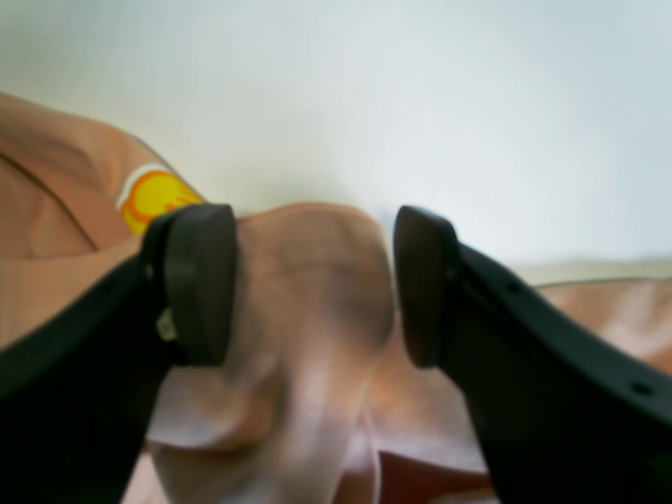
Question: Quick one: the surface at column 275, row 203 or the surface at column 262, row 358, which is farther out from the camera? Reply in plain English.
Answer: Out of the surface at column 262, row 358 and the surface at column 275, row 203, the one further from the camera is the surface at column 275, row 203.

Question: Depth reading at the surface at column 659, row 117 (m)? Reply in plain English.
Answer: The distance between the camera and the surface at column 659, row 117 comes out to 0.137 meters.

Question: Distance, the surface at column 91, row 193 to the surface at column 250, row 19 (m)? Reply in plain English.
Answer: distance from the surface at column 91, row 193 to the surface at column 250, row 19 is roughly 0.092 meters

